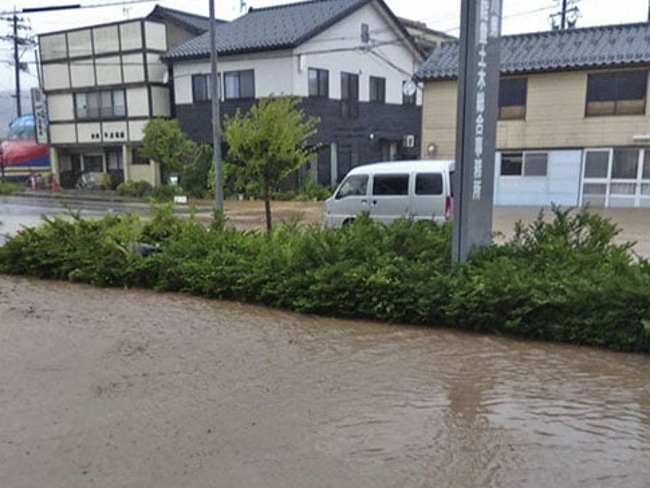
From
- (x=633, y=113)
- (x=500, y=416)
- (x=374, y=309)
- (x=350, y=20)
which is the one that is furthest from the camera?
(x=350, y=20)

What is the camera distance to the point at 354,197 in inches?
567

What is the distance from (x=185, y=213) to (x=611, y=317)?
17.8 m

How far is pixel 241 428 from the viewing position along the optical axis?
185 inches

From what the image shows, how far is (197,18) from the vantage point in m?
33.5

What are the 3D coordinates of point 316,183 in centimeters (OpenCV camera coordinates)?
(-36, -263, 2794)

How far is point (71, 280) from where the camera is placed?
33.2 ft

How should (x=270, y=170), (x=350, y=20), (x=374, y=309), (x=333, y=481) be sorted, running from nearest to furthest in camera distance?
(x=333, y=481) < (x=374, y=309) < (x=270, y=170) < (x=350, y=20)

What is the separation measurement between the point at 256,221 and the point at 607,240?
12605mm

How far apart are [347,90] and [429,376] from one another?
24.6 metres

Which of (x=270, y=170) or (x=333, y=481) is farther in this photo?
(x=270, y=170)

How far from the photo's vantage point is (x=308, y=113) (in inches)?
1051

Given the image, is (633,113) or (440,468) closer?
(440,468)

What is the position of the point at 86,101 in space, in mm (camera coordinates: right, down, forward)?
(-12100, -7241, 32393)

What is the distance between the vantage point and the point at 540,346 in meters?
6.60

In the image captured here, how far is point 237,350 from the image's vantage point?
656 centimetres

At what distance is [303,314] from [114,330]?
2244 millimetres

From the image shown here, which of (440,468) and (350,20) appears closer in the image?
(440,468)

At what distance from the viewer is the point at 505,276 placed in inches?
274

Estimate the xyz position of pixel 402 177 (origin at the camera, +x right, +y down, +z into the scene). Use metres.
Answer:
(1.65, -1.42, 13.90)

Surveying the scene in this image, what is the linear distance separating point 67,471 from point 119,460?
12.9 inches

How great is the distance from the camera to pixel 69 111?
3309 cm

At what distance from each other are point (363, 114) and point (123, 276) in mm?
21885
